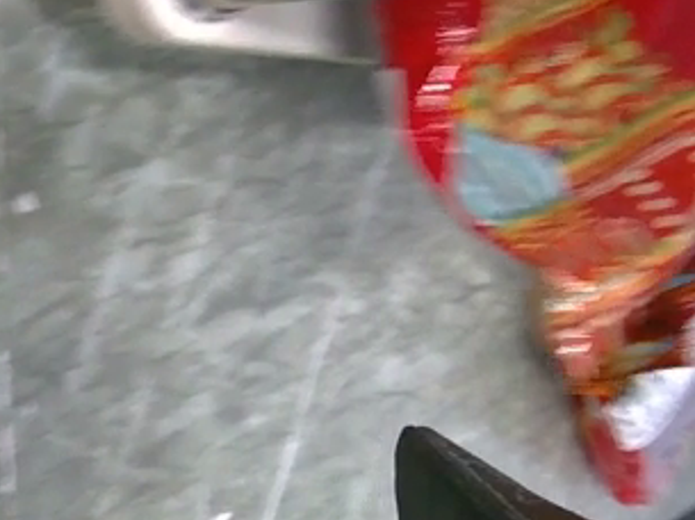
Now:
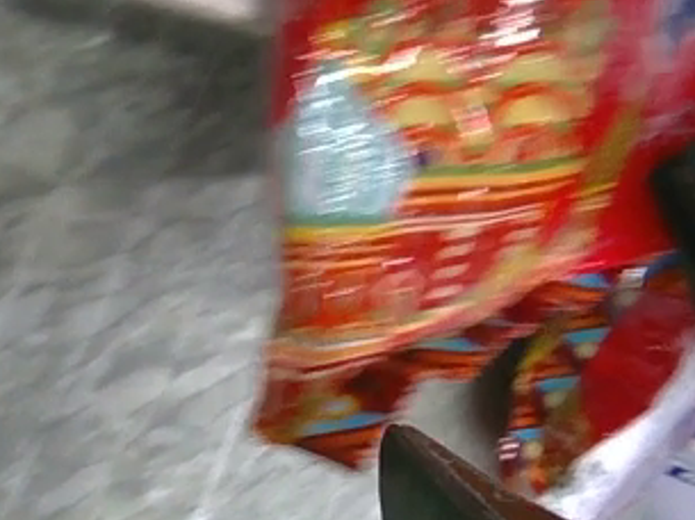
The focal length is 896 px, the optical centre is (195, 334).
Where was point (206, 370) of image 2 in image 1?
[286, 310]
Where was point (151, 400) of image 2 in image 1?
[242, 337]
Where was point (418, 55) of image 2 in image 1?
moved
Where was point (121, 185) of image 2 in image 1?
[200, 155]
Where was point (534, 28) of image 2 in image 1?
moved
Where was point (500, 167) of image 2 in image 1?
moved
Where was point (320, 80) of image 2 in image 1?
moved
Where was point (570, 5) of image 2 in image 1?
moved
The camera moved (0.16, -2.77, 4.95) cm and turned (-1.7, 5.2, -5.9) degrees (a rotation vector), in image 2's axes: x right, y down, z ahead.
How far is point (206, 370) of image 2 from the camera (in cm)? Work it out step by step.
In image 1: (286, 310)
Lens distortion: small
With the camera's turn undone = (286, 310) rotated by (1.7, -5.2, 5.9) degrees = (208, 289)
Shift in y = 289 - 370 = -81 px
Pixels from centre = 289 - 334 = -45 px
Depth = (focal length * move down - pixels from centre * move ahead) / shift = (896 * (-2.77) - (-45) * 4.95) / (-81) = (-2481.92 - (-222.75)) / (-81) = -2259.17 / (-81) = 27.9 cm
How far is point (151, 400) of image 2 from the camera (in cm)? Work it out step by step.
In image 1: (242, 337)
Lens distortion: small
With the camera's turn undone = (242, 337) rotated by (1.7, -5.2, 5.9) degrees = (162, 311)
Shift in y = 311 - 400 = -89 px
Pixels from centre = 311 - 334 = -23 px
Depth = (focal length * move down - pixels from centre * move ahead) / shift = (896 * (-2.77) - (-23) * 4.95) / (-89) = (-2481.92 - (-113.85)) / (-89) = -2368.07 / (-89) = 26.6 cm
